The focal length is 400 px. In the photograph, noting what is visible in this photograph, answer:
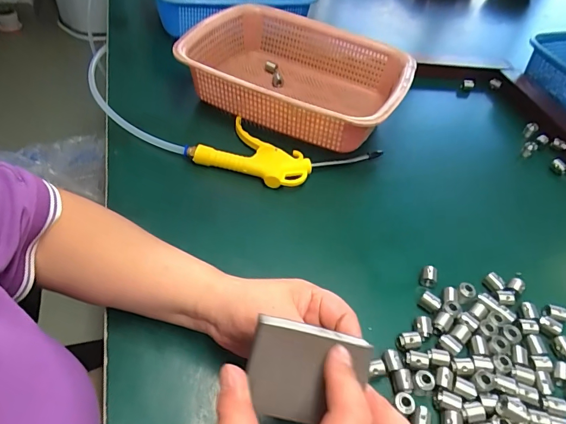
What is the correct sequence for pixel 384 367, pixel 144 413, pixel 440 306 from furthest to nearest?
pixel 440 306 > pixel 384 367 > pixel 144 413

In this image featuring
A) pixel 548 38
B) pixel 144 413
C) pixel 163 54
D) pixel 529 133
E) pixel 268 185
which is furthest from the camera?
pixel 163 54

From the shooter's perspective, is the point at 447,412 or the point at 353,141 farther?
the point at 353,141

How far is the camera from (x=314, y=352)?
0.755 ft

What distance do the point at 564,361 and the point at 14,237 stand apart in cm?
46.4

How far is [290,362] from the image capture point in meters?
0.230

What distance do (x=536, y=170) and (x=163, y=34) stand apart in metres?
0.685

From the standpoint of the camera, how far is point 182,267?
12.78 inches

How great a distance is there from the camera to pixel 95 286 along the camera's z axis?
32.6 centimetres

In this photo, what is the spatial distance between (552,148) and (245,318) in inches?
20.98

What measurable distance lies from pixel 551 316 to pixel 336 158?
11.27 inches

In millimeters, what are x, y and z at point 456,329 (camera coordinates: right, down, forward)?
(158, 107, 366)

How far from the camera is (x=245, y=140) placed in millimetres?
539

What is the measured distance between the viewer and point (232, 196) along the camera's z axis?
0.491 meters

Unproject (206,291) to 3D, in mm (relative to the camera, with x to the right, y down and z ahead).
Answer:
(-59, 61, 307)

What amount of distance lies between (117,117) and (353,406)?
47.8 cm

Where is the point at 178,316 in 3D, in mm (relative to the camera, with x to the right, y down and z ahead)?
(-84, 84, 323)

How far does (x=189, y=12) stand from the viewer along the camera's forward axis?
70.2 cm

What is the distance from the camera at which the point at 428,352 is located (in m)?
0.350

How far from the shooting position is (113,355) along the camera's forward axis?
1.078 feet

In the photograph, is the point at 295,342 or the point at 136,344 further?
the point at 136,344

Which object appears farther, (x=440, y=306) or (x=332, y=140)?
(x=332, y=140)

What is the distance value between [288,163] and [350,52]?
254 mm
